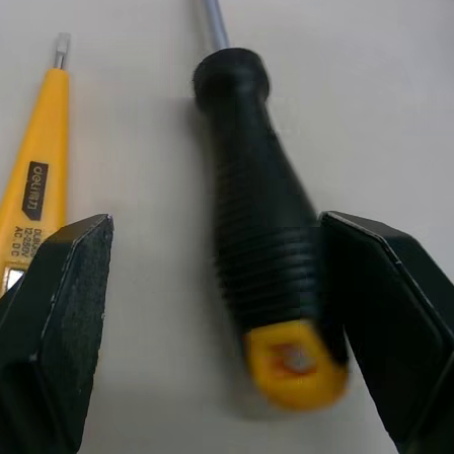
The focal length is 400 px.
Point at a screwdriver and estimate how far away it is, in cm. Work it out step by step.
Location: (32, 205)
Edge pixels: (8, 184), (65, 203)
Apparent span = √((65 − 8)² + (203 − 184)²) = 60 px
Physical span ≈ 1.5 cm
Depth = focal length × physical span / apparent span = 400 × 1.5 / 60 = 10.0 cm
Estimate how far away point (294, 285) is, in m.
0.08
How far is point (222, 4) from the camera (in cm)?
12.8
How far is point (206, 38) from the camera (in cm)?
12.4
